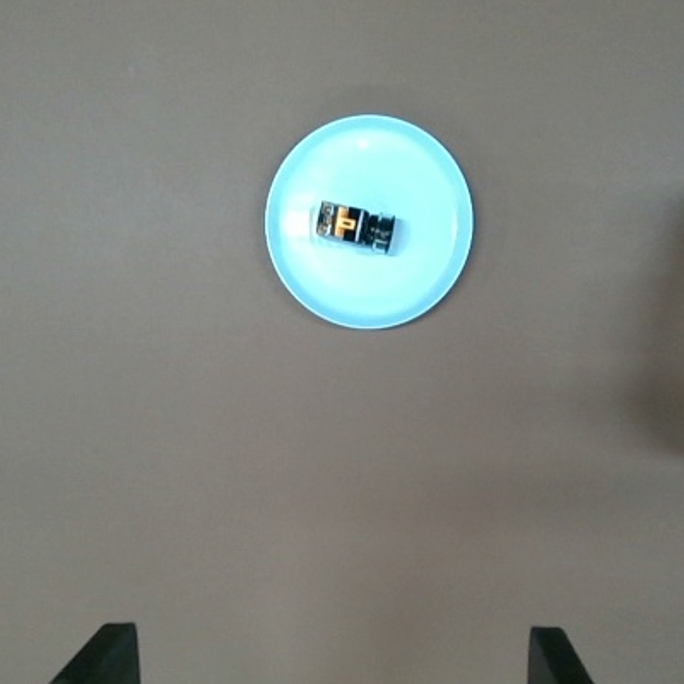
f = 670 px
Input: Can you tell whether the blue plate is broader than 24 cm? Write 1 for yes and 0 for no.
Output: 0
